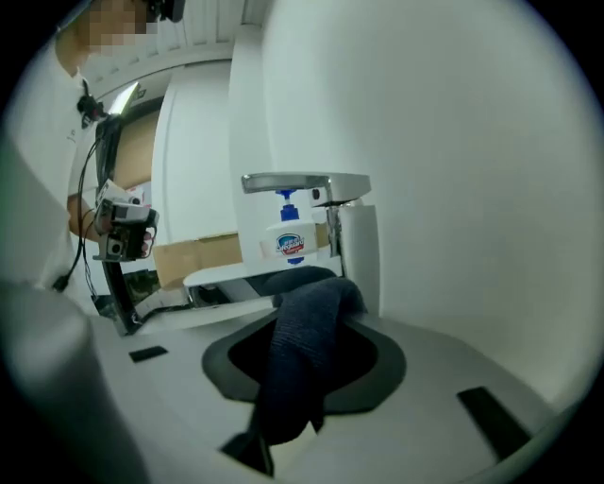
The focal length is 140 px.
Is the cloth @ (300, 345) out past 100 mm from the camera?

No

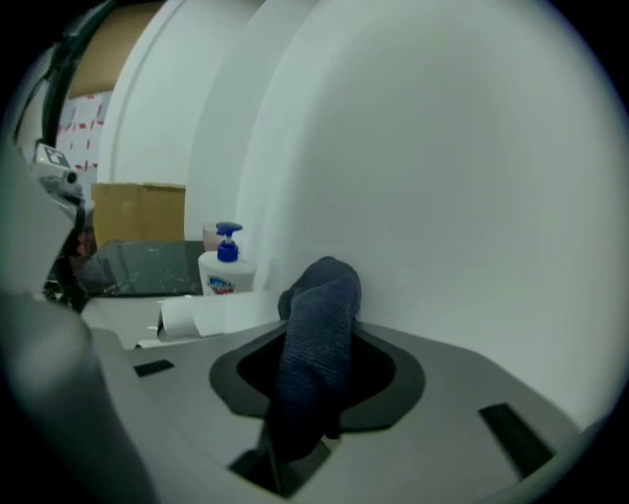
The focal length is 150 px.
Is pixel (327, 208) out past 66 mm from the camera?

Yes

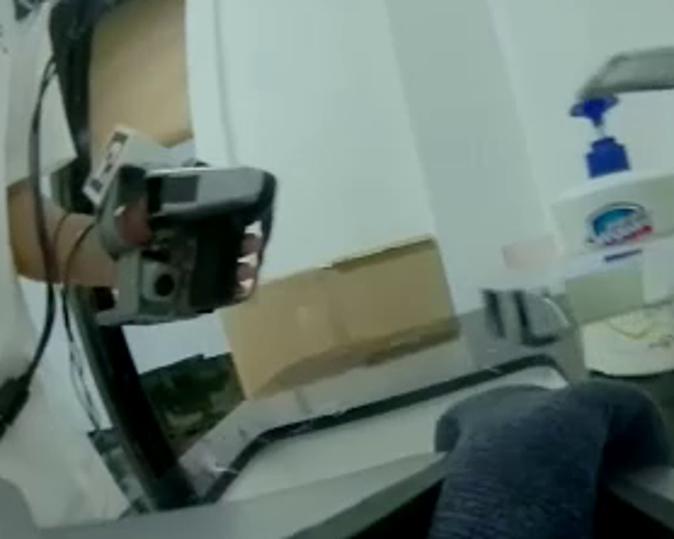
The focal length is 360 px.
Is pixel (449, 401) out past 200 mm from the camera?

Yes

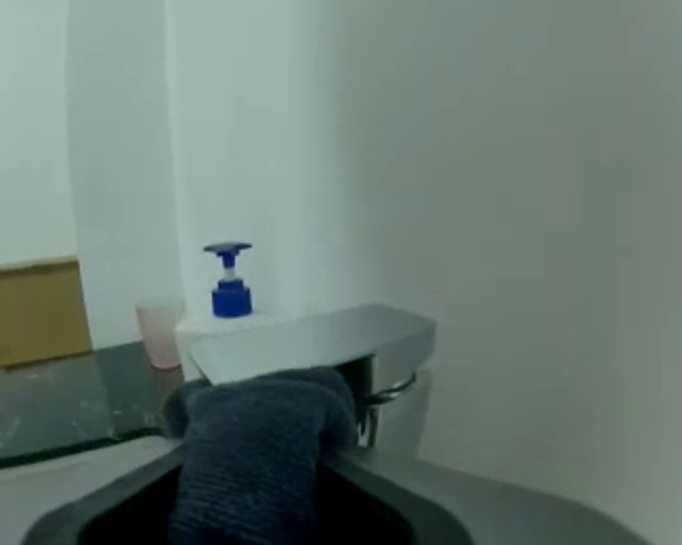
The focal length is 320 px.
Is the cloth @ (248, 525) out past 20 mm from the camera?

Yes

